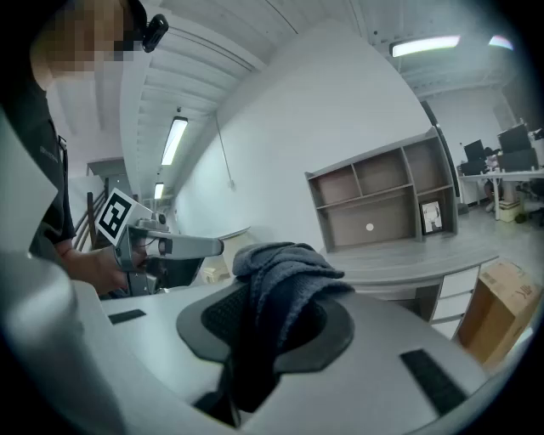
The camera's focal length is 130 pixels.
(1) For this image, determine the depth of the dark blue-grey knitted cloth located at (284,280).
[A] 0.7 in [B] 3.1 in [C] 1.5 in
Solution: B
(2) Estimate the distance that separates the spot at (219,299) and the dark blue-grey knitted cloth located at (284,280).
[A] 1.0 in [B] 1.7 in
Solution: B
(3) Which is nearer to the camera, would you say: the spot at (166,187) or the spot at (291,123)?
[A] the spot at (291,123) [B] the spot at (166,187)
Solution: A
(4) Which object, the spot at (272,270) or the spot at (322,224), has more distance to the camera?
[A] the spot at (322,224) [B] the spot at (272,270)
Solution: A
